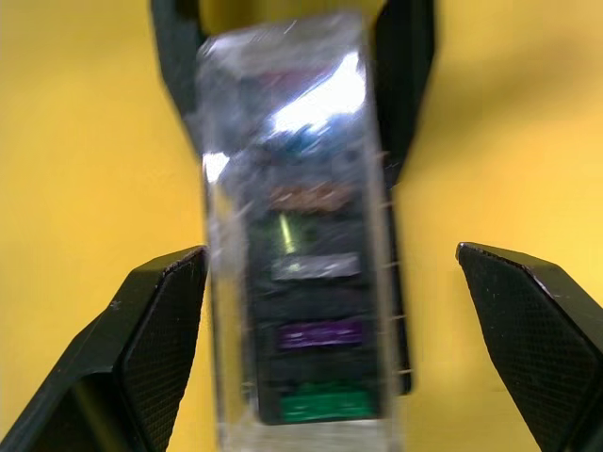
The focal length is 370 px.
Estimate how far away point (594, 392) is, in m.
0.056
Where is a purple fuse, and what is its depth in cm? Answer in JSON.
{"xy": [342, 331], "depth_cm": 8.9}
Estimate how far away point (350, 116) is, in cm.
9.4
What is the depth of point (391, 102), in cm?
10.7
